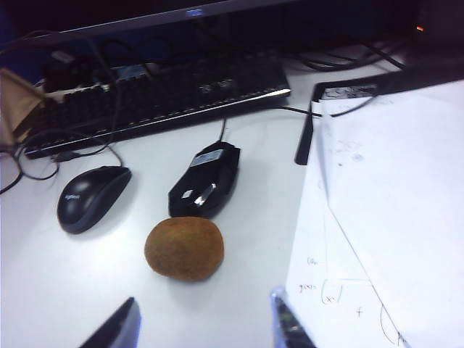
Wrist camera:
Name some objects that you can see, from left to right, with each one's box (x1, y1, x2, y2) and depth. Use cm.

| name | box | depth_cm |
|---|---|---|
| brown cardboard object | [0, 68, 45, 145] | 56.6 |
| black cable | [17, 128, 123, 180] | 51.2 |
| black keyboard | [25, 53, 291, 158] | 52.5 |
| black computer mouse | [57, 166, 131, 234] | 38.5 |
| black cable | [99, 38, 153, 77] | 62.5 |
| black cable | [136, 36, 175, 57] | 65.5 |
| brown kiwi fruit | [144, 217, 224, 281] | 28.4 |
| black computer mouse | [168, 141, 240, 218] | 33.7 |
| black cable | [192, 20, 254, 54] | 59.8 |
| white paper sheet | [286, 120, 402, 348] | 27.6 |
| white paper sheet | [322, 81, 464, 348] | 36.5 |
| black cable | [331, 72, 405, 117] | 48.9 |

